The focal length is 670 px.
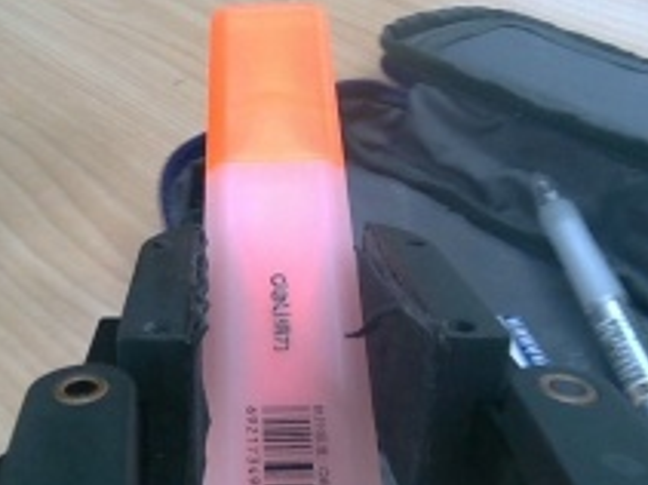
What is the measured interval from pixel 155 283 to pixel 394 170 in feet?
0.611

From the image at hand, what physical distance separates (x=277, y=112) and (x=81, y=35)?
0.952ft

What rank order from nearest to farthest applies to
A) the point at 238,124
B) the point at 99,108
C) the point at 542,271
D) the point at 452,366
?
1. the point at 452,366
2. the point at 238,124
3. the point at 542,271
4. the point at 99,108

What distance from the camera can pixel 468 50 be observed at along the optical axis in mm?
280

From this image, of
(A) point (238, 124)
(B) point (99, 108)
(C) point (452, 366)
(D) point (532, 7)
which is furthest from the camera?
(D) point (532, 7)

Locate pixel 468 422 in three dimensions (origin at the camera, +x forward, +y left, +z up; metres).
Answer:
(0.076, -0.015, -0.020)

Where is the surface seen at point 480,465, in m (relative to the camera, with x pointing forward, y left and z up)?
(0.078, -0.017, -0.025)

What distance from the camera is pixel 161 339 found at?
0.227 ft

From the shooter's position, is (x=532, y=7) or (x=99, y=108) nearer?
(x=99, y=108)

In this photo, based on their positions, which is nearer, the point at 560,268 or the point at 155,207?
the point at 560,268

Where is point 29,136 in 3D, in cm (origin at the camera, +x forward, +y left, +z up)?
(28.8, 13.4, 4.8)

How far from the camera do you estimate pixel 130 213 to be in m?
0.257

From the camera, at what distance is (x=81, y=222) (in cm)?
25.4

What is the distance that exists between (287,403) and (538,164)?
0.190 metres

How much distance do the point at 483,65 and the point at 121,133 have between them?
0.504ft

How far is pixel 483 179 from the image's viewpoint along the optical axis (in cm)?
25.4

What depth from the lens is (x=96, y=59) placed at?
328 millimetres

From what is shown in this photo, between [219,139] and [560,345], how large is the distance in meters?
0.153

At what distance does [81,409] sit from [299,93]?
5.8 cm

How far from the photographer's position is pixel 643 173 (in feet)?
0.749

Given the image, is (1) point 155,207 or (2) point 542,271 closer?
(2) point 542,271

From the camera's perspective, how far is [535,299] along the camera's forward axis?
22.6 cm

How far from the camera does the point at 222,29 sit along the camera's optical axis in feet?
0.367
